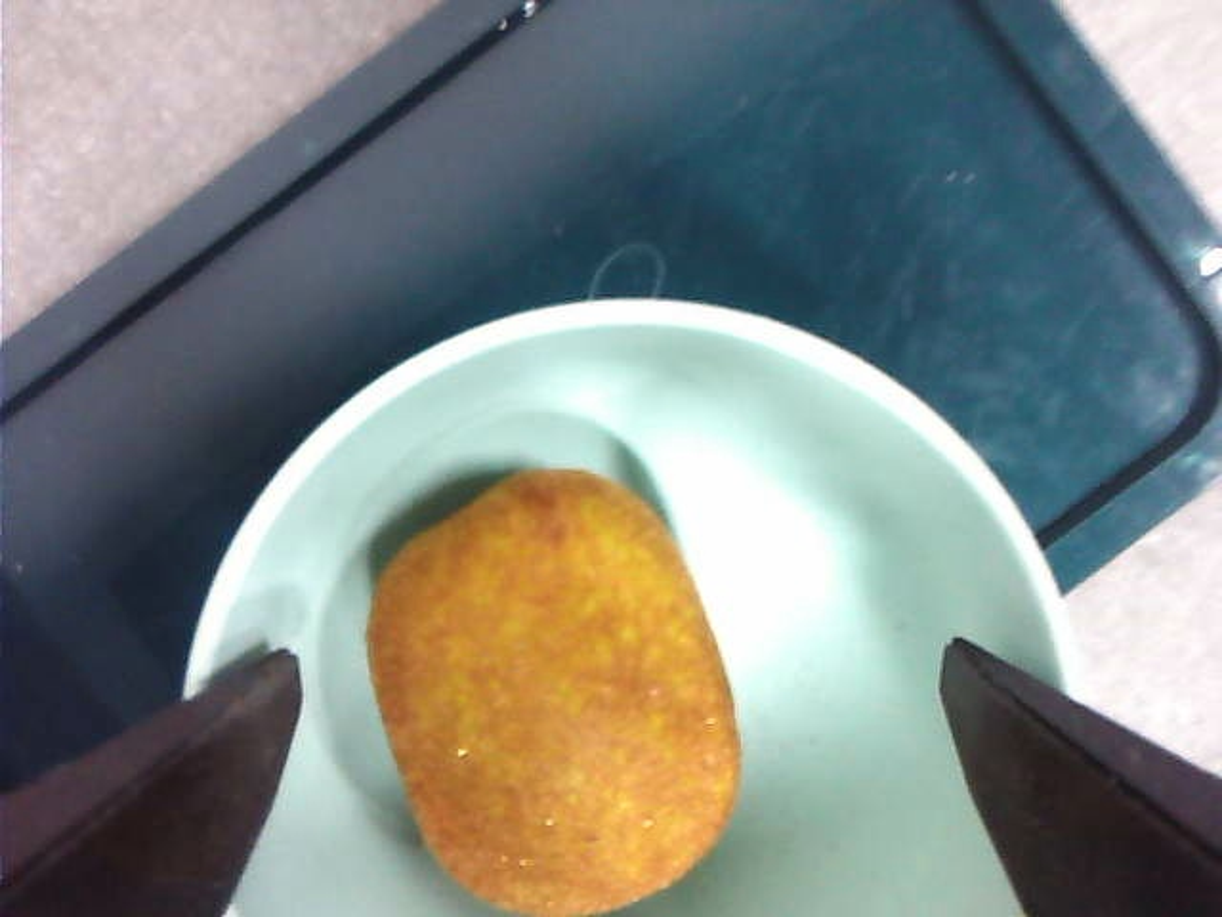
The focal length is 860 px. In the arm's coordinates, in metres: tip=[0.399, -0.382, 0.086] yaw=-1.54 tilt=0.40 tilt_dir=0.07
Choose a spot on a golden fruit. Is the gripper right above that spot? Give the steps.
Golden fruit: pixel (556, 694)
Spot straight below the gripper: (633, 656)
Gap right in the image ~ -0.011 m
Gap up in the image ~ -0.005 m
Image right, in the arm's axes = (cos(yaw), sin(yaw)) = (cos(-1.54), sin(-1.54)) = (0.031, -1.000)
Image up, in the arm's axes = (-sin(yaw), cos(yaw)) = (1.000, 0.031)
Move = gap right * image right + gap up * image up = -0.011 * (0.031, -1.000) + (-0.005) * (1.000, 0.031) = (-0.005, 0.011) m
Goal = tip + move = (0.399, -0.382) + (-0.005, 0.011) = (0.394, -0.371) m
Distance to move = sqrt((-0.005)**2 + 0.011**2) = 0.012 m
Lined up (within 0.02 m)? 0.012 < 0.02, so yes
